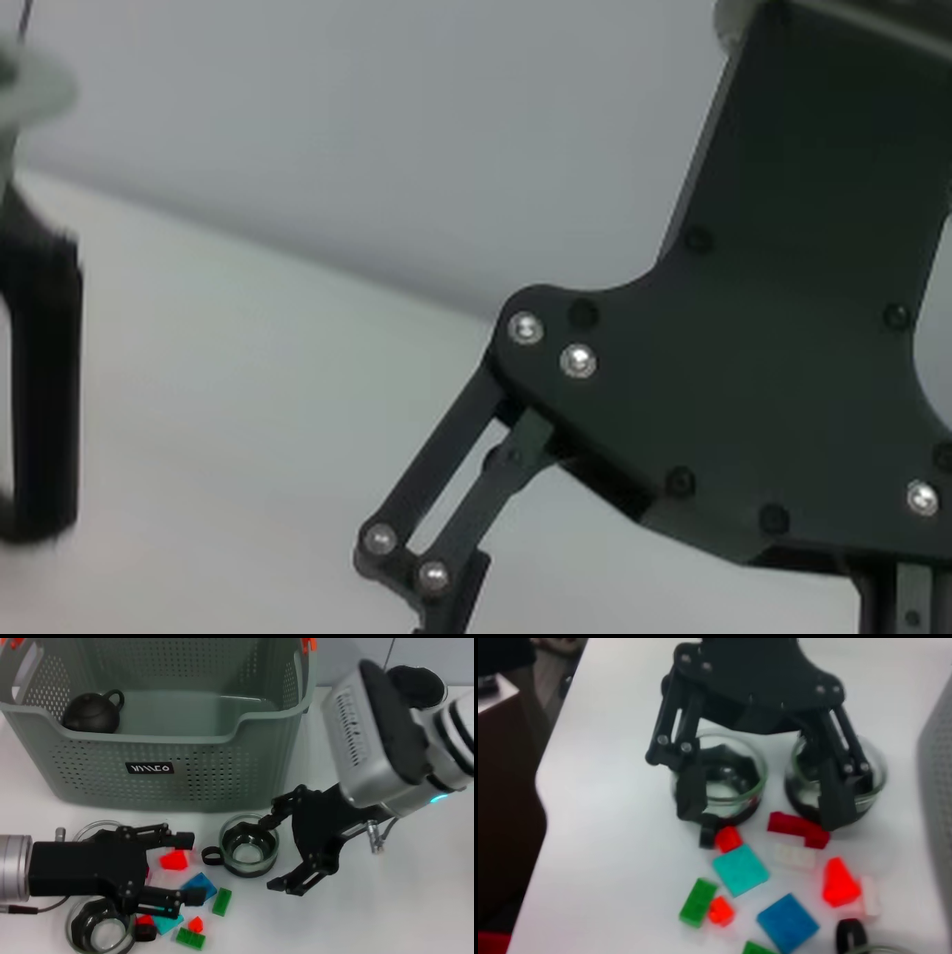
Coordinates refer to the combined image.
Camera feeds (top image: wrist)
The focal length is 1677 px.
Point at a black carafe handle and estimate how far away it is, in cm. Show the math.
Position in the image: (18, 373)
Edges: (0, 540), (44, 223)
Apparent size = sqrt((44 - 0)^2 + (540 - 223)^2) = 320 px
True size ≈ 9.3 cm
Depth = focal length * true size / apparent size = 1677 * 9.3 / 320 = 48.7 cm
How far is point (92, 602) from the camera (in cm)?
49.3
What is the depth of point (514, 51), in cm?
84.7
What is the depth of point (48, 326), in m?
0.46
